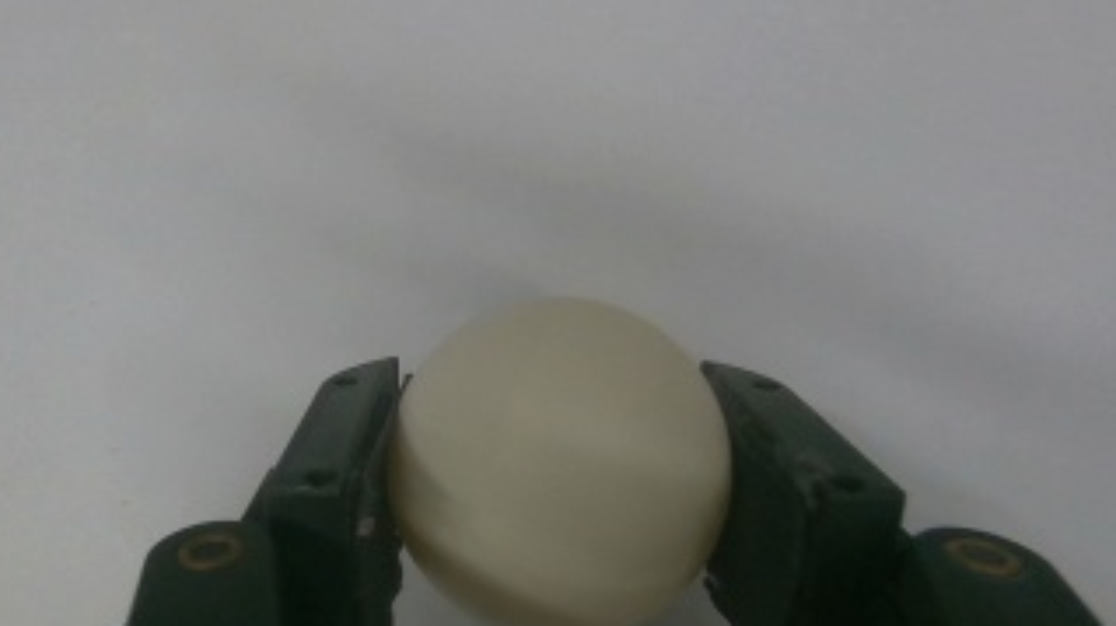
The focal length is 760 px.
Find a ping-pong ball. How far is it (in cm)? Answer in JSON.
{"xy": [624, 480], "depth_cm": 7.8}
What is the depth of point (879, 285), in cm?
14.2
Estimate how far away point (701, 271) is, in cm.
14.5
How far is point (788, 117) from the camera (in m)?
0.155
